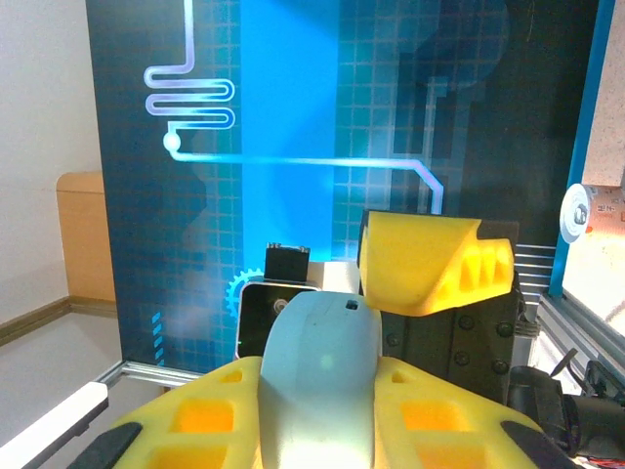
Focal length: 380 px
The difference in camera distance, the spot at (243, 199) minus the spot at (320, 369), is 72.0 centimetres.
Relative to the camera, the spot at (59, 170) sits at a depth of 192.9 centimetres.
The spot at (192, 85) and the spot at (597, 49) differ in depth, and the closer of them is the spot at (597, 49).
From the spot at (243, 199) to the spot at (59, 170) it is 163.6 centimetres.
